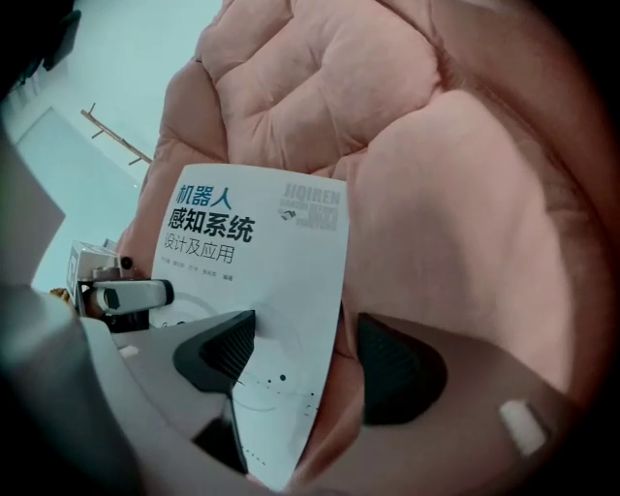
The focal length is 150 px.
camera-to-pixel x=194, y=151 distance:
8.8 inches
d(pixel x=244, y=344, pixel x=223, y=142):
13.9 inches
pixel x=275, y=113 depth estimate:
7.0 inches
